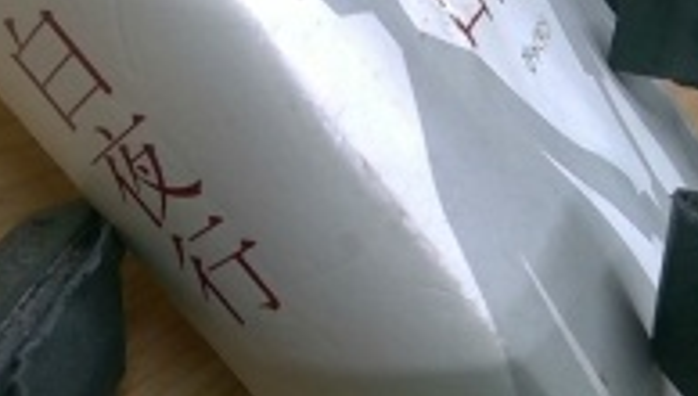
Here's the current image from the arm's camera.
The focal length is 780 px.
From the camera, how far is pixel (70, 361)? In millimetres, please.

Approximately 75 mm.

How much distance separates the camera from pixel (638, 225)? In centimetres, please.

Somewhere near 12.6 cm.

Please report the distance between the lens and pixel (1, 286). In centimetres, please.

I'd estimate 7.1 cm.

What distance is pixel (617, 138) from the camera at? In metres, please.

It's roughly 0.144 m from the lens.

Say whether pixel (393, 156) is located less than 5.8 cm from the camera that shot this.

No

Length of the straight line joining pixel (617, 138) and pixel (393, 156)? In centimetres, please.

Estimated: 7.9 cm.

